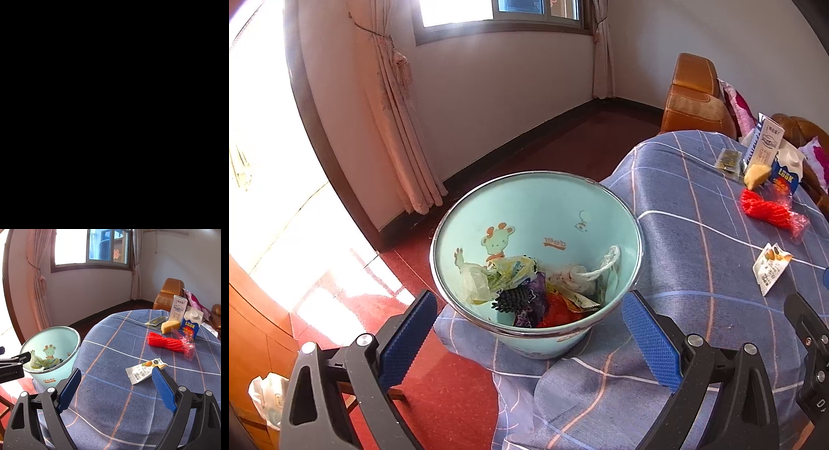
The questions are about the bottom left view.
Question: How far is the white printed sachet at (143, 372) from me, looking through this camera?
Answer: 19.0 cm

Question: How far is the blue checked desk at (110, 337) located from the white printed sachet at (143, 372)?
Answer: 14.0 cm

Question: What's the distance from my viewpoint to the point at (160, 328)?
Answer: 35.4 cm

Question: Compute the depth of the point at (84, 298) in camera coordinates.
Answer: 140.9 cm

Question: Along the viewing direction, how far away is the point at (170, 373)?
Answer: 19.9 cm

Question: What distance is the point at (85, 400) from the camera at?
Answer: 15.1 cm

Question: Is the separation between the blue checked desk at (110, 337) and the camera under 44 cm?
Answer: yes

